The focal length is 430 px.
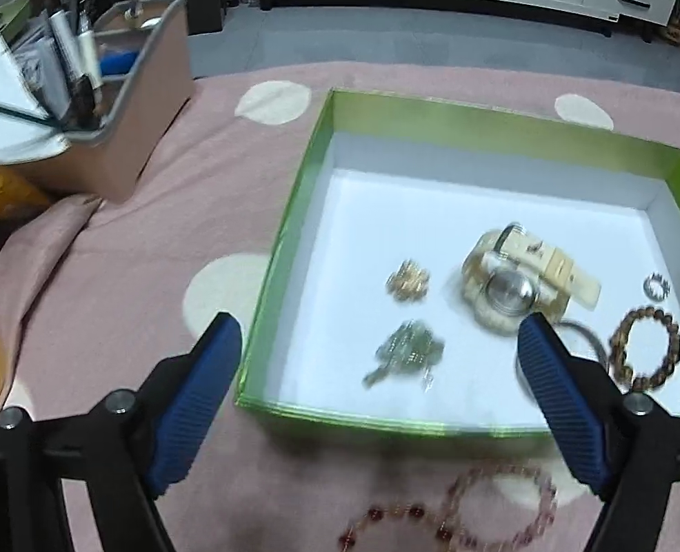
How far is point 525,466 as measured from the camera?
195 millimetres

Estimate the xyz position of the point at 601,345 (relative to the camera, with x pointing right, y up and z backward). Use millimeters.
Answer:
(161, -50, -229)

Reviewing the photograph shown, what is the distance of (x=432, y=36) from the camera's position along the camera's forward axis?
1.39 metres

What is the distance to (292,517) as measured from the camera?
0.613 feet

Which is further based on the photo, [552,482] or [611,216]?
[611,216]

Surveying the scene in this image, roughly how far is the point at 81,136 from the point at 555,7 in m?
1.97

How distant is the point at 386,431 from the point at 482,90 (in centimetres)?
35.9

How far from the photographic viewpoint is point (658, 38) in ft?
5.37

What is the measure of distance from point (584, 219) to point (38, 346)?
40.5cm

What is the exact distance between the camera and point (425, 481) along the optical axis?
0.20m

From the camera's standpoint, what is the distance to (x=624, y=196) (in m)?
0.29

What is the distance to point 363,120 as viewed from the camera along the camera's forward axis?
0.27 metres

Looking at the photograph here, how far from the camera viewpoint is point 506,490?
19.1 cm

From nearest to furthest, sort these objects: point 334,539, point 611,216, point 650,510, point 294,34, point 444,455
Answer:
1. point 650,510
2. point 334,539
3. point 444,455
4. point 611,216
5. point 294,34

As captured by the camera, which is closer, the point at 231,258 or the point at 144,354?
the point at 144,354

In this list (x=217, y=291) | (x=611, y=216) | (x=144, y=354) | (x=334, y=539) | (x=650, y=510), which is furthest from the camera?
(x=611, y=216)

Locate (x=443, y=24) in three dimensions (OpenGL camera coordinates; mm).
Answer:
(409, 1003, -1450)

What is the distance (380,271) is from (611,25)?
212.2 centimetres

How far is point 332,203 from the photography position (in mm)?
296

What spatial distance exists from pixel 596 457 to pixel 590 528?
0.569ft

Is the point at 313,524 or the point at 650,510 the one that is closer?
the point at 650,510

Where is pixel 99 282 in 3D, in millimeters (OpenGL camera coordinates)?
(-164, -10, -258)

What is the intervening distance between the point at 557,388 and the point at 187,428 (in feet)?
0.27
